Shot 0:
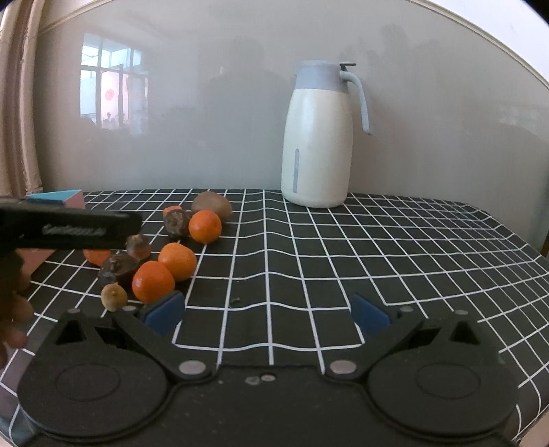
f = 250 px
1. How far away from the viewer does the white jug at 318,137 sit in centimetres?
39.9 cm
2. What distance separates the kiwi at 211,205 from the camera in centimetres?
35.1 cm
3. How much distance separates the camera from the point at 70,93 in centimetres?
44.3 cm
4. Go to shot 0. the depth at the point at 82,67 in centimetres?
41.9 cm
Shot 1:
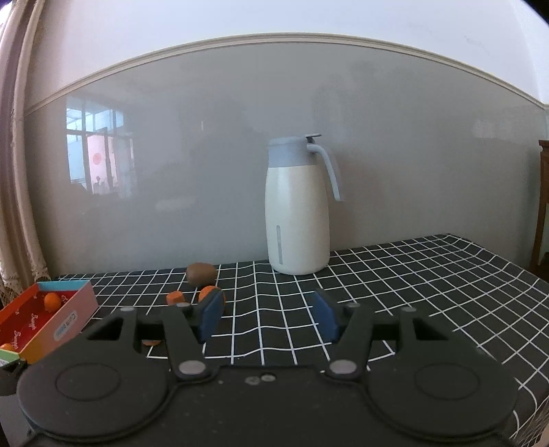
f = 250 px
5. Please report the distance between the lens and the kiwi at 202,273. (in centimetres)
47.1 cm
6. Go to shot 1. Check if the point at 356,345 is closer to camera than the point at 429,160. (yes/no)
Yes
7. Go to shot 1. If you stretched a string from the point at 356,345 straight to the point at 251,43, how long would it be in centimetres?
65.4 cm
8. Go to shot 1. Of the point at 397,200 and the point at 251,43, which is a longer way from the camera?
The point at 397,200
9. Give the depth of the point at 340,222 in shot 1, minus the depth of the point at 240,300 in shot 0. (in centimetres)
37.6 cm
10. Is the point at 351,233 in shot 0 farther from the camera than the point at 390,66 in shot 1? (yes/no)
No
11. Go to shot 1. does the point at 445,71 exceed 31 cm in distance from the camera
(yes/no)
Yes
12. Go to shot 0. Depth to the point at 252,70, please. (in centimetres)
46.0 cm
